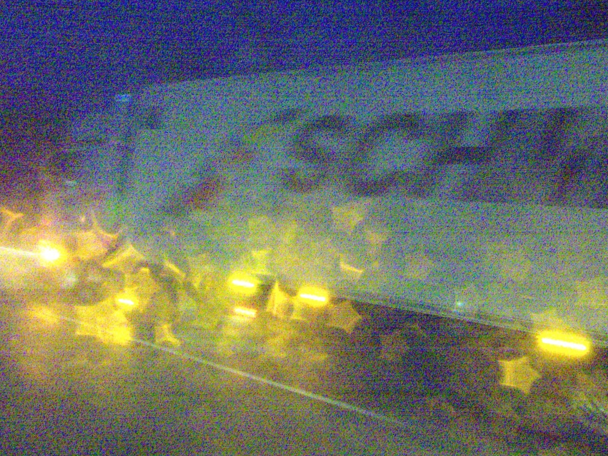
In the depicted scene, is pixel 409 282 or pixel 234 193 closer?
pixel 409 282

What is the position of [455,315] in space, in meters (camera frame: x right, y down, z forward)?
(1.70, 0.94, 5.39)

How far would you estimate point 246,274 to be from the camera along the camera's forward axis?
724 centimetres

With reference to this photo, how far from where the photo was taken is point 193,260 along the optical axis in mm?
7919

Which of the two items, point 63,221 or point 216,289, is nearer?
point 216,289

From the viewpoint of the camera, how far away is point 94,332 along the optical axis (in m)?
7.68

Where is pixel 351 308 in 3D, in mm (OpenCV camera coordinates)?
(598, 969, 6107)

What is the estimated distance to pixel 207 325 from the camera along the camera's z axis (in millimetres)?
7681

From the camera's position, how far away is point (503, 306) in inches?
202

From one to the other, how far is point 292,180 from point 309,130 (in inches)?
27.4

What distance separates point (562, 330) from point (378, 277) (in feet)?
6.99

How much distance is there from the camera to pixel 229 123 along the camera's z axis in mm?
7797

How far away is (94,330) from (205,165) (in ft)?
9.74

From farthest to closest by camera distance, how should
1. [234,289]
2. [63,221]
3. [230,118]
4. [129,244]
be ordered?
[63,221] → [129,244] → [230,118] → [234,289]

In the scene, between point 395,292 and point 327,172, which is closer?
point 395,292

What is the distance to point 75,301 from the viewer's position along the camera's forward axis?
10202mm

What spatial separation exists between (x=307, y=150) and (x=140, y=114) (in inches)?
156

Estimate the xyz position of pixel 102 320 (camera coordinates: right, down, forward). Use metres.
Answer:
(-3.29, 1.46, 8.25)

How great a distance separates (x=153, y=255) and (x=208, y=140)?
2.01 meters

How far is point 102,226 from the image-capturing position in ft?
31.0

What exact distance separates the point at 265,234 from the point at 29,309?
447 cm

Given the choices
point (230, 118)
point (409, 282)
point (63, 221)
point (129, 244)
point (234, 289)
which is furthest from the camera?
point (63, 221)

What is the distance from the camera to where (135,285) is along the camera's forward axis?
352 inches
